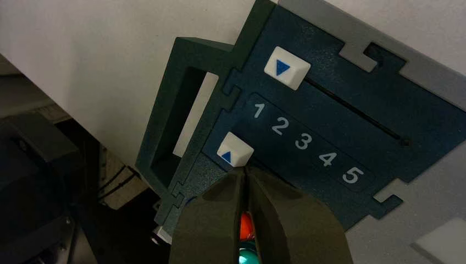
Query: Measuring distance in pixels from the image's bottom edge, which of the bottom slider at pixel (235, 150) or the top slider at pixel (287, 67) is closer?
Result: the bottom slider
Query: If a scanner read this picture from top to bottom, which of the top slider at pixel (287, 67) or the bottom slider at pixel (235, 150) would get scanned first?
Result: the top slider
